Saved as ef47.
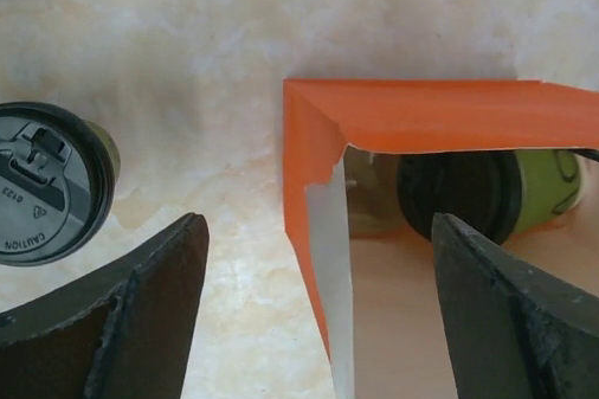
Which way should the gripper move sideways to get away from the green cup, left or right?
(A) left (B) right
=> A
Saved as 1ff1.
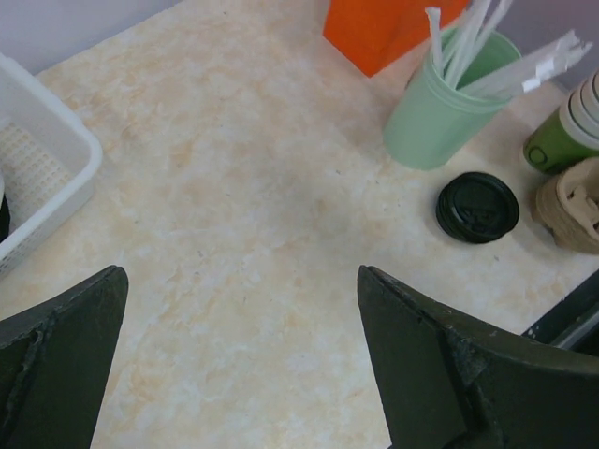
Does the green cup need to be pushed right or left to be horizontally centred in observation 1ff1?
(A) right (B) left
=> B
